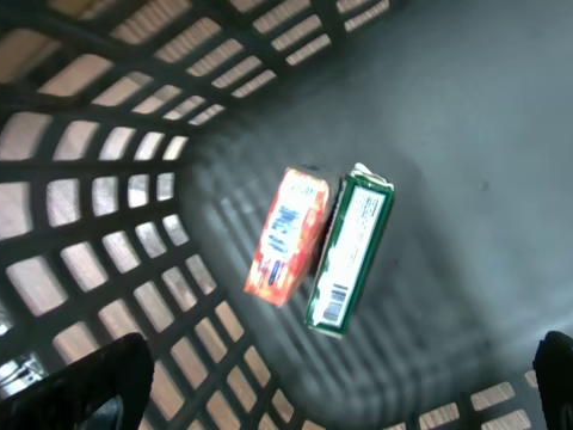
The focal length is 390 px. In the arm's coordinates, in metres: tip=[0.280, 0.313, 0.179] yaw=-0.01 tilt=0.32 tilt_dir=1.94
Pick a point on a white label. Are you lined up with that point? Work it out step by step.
White label: at (346, 255)
Where the gripper would land: (371, 243)
Error right in the image: about -0.013 m
Error up in the image: about -0.006 m
Image right, in the arm's axes = (cos(yaw), sin(yaw)) = (cos(-0.01), sin(-0.01)) = (1.000, -0.010)
Image up, in the arm's axes = (-sin(yaw), cos(yaw)) = (0.010, 1.000)
Move = error right * image right + error up * image up = -0.013 * (1.000, -0.010) + (-0.006) * (0.010, 1.000) = (-0.013, -0.006) m
New position = tip + move = (0.280, 0.313) + (-0.013, -0.006) = (0.267, 0.307) m
Distance to move = sqrt((-0.013)^2 + (-0.006)^2) = 0.014 m
Lined up (within 0.02 m)? 0.014 < 0.02, so yes
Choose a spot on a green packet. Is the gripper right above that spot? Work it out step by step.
Green packet: at (364, 201)
Where the gripper would land: (371, 243)
Error right in the image: about -0.003 m
Error up in the image: about 0.024 m
Image right, in the arm's axes = (cos(yaw), sin(yaw)) = (cos(-0.01), sin(-0.01)) = (1.000, -0.010)
Image up, in the arm's axes = (-sin(yaw), cos(yaw)) = (0.010, 1.000)
Move = error right * image right + error up * image up = -0.003 * (1.000, -0.010) + 0.024 * (0.010, 1.000) = (-0.003, 0.024) m
New position = tip + move = (0.280, 0.313) + (-0.003, 0.024) = (0.277, 0.337) m
Distance to move = sqrt((-0.003)^2 + 0.024^2) = 0.024 m
Lined up (within 0.02 m)? 0.024 >= 0.02, so no
